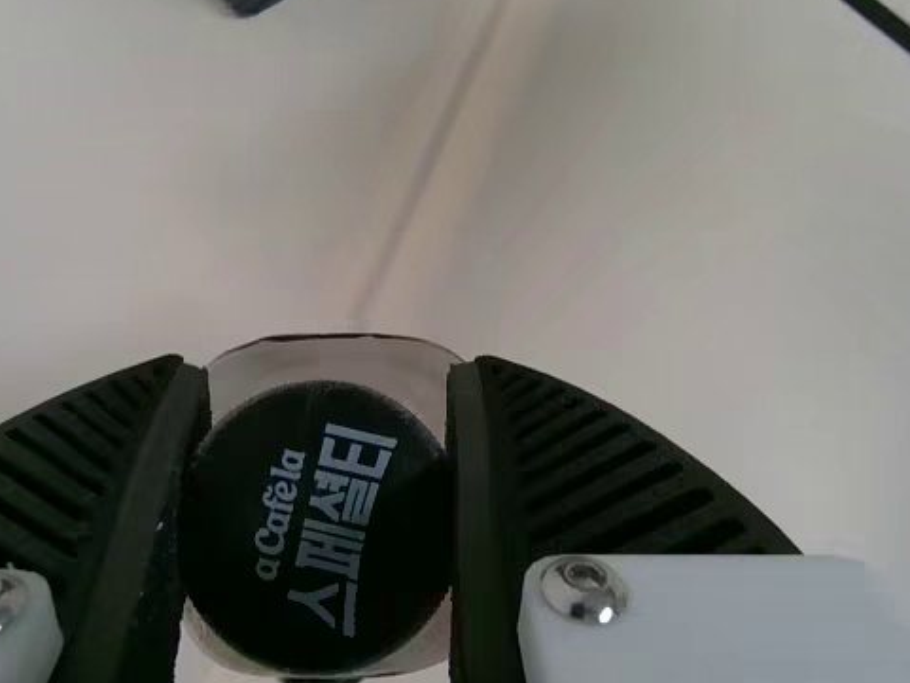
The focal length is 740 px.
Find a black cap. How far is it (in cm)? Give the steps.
Pixel: (315, 509)
Edges: (315, 383), (315, 674)
Size in the image = 674 - 383 = 291 px
True size ≈ 4.0 cm
Depth = focal length × true size / size in the image = 740 × 4.0 / 291 = 10.2 cm
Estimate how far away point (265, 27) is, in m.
0.401
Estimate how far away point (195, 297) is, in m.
0.345
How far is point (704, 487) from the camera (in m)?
0.089
